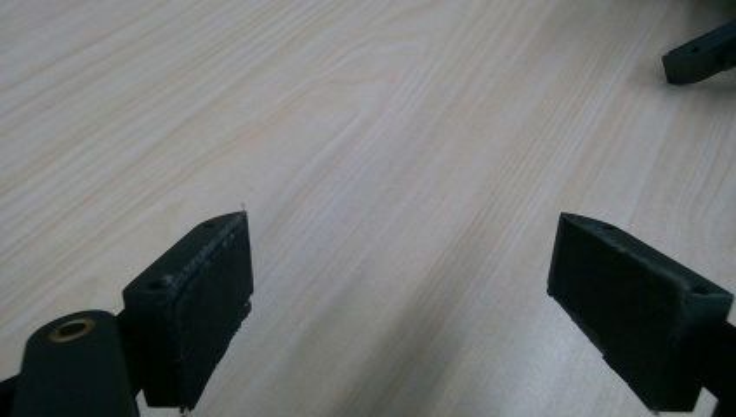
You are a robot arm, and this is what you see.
Along the viewing direction, how far away is the surface at x=483, y=198? [inches] Round it.
6 inches
Is the surface at x=690, y=68 farther from the camera than the surface at x=370, y=252, or is it the other way around?
the surface at x=690, y=68
distance camera the surface at x=525, y=54
[inches] Round it.
8 inches
Depth check: which is nearer the camera, the surface at x=306, y=364 or the surface at x=509, y=92?
the surface at x=306, y=364
How far does the camera sit from the surface at x=646, y=388? [inches] Round it.
3 inches
Distance between the surface at x=306, y=364 and the surface at x=646, y=388 please
[inches] Round it.
4 inches
